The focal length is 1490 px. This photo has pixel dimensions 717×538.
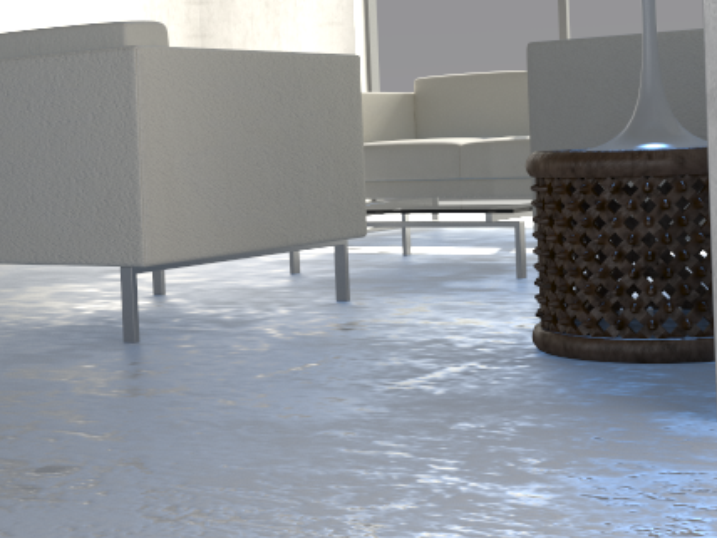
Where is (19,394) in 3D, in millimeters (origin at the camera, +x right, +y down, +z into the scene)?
(-549, 202, 2403)

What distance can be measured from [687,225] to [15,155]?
1.42m

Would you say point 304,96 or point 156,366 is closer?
point 156,366

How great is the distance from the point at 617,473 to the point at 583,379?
0.65 metres

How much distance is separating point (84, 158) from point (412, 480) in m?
1.50

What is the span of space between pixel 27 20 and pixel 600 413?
669cm

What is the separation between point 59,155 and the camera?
303cm

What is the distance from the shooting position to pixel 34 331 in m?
3.25

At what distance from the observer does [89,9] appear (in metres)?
8.60

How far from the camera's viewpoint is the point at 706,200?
2465mm

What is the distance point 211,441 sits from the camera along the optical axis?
1968mm

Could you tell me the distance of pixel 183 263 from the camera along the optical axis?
3101 millimetres

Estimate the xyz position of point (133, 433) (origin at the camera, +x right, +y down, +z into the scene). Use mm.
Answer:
(-309, 224, 2045)

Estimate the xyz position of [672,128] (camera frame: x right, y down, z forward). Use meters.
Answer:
(0.55, -0.25, 2.61)

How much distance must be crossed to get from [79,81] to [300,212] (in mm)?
624

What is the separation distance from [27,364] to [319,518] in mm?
1322

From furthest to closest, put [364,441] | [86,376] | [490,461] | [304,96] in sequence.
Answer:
[304,96] → [86,376] → [364,441] → [490,461]

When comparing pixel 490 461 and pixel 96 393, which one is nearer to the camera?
pixel 490 461

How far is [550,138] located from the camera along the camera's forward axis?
3284mm

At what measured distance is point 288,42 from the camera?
9.05 metres

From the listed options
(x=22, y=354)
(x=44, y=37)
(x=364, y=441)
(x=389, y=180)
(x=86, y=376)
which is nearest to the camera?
(x=364, y=441)

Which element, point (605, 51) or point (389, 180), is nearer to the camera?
point (605, 51)

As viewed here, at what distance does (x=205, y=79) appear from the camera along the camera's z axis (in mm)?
3065
